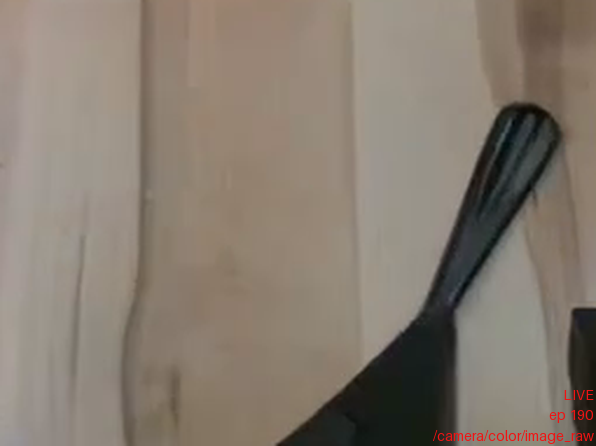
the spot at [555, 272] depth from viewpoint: 17.7 cm.
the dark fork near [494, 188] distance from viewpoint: 18.4 cm.
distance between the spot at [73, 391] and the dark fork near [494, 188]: 11.1 cm.
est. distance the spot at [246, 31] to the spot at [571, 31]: 8.6 cm.
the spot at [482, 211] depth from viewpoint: 18.3 cm.
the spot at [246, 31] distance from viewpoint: 20.6 cm.
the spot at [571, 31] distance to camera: 19.0 cm.
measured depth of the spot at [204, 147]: 20.1 cm.
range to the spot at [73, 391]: 19.2 cm.
